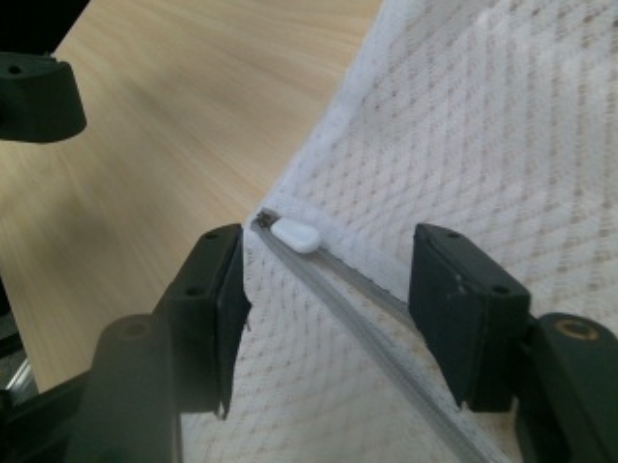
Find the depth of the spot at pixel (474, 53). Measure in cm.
around 13.1 cm
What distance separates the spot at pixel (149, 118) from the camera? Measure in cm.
around 23.5 cm
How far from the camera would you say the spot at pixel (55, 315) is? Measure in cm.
around 22.2 cm
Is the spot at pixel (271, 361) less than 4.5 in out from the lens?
no
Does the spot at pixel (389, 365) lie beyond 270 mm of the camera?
no
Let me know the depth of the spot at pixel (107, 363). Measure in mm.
around 61 mm
